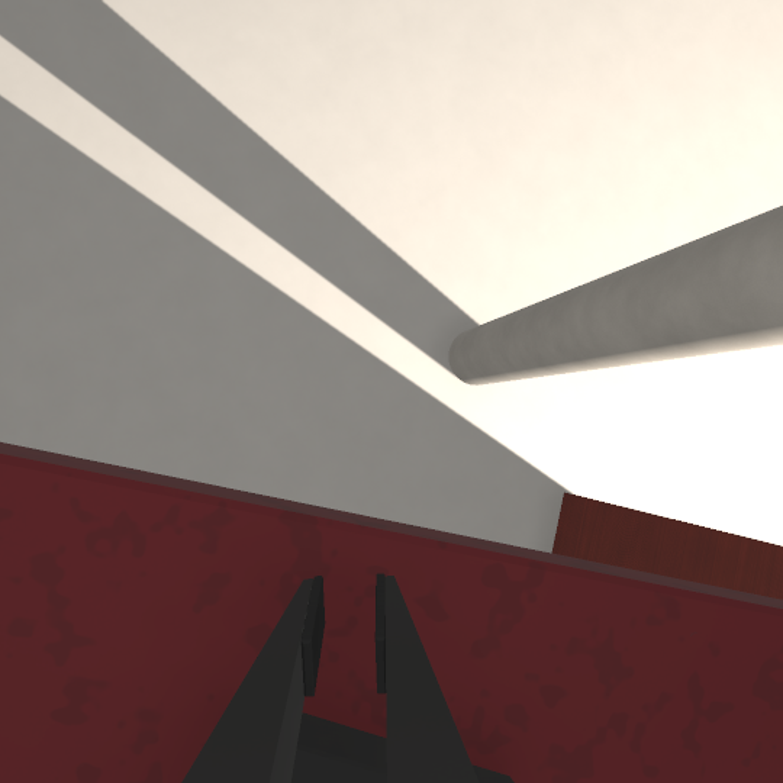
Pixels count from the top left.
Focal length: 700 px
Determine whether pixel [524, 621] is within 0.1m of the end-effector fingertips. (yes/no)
yes
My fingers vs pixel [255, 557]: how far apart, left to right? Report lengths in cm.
left: 2.4cm
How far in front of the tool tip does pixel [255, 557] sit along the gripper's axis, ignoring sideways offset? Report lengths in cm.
0.7cm
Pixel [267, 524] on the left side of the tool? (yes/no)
yes
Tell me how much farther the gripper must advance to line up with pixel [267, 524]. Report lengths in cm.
0.9cm
